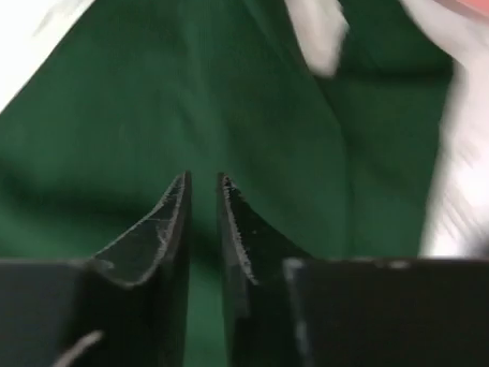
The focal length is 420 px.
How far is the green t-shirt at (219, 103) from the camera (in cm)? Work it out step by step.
Actual size: about 18.7 cm
Endpoints: (83, 13), (420, 237)
Size in pixels = sqrt((420 - 83)^2 + (237 - 13)^2) = 405 px
Depth = focal length * actual size / size in pixels = 420 * 18.7 / 405 = 19.4 cm
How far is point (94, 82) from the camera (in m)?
0.199
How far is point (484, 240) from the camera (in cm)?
18.9
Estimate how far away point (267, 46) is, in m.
0.184
